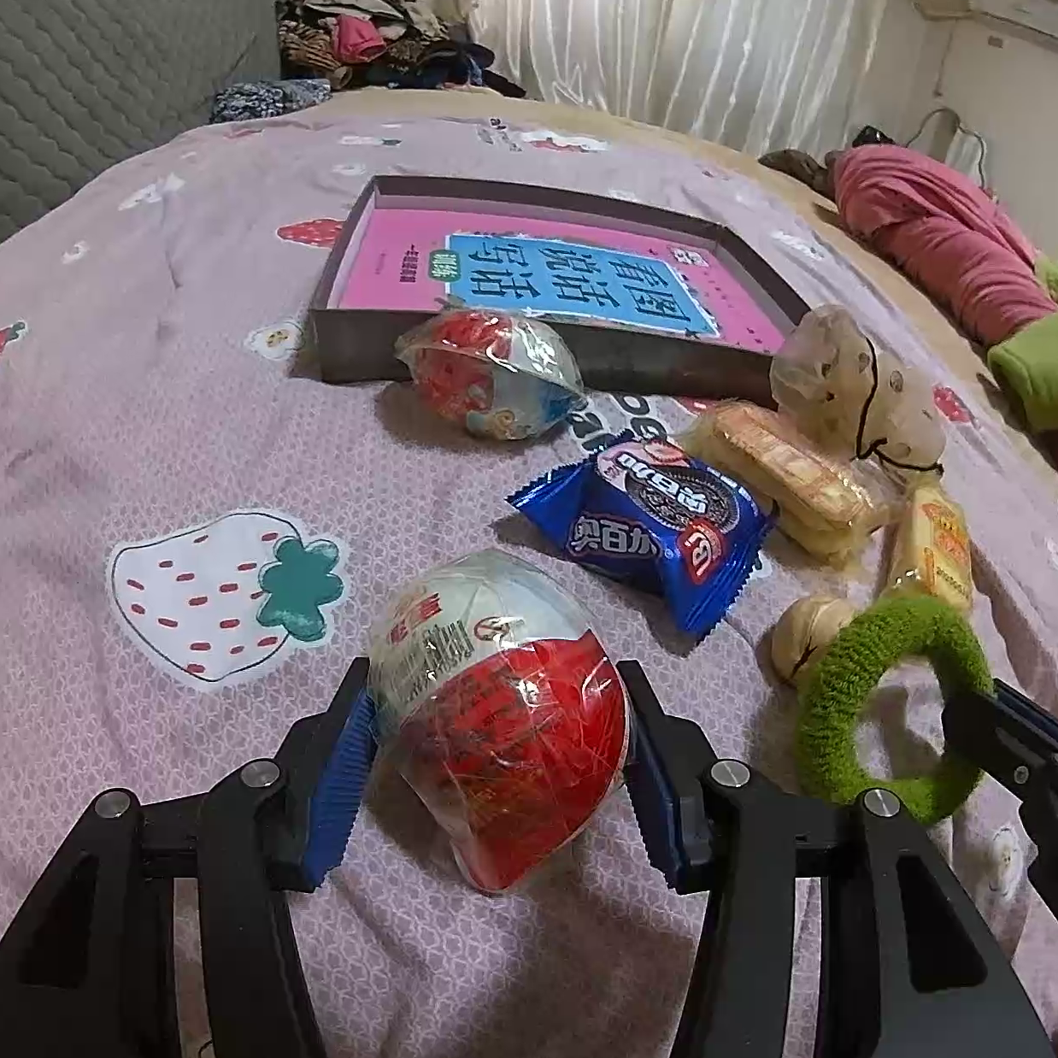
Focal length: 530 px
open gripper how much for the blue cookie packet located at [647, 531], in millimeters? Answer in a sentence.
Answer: Side to side, the width of the blue cookie packet located at [647, 531] is about 71 mm.
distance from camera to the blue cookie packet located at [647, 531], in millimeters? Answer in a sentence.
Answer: The z-distance from the camera to the blue cookie packet located at [647, 531] is 154 mm.
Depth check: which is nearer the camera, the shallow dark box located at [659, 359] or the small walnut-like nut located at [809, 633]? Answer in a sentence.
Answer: Of the shallow dark box located at [659, 359] and the small walnut-like nut located at [809, 633], the camera is closer to the small walnut-like nut.
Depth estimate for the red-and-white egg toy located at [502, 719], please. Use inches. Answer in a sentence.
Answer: Looking through the camera, the red-and-white egg toy located at [502, 719] is about 3.5 in away.
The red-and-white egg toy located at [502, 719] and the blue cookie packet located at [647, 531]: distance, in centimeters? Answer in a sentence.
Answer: The actual distance between the red-and-white egg toy located at [502, 719] and the blue cookie packet located at [647, 531] is close to 8.5 cm.
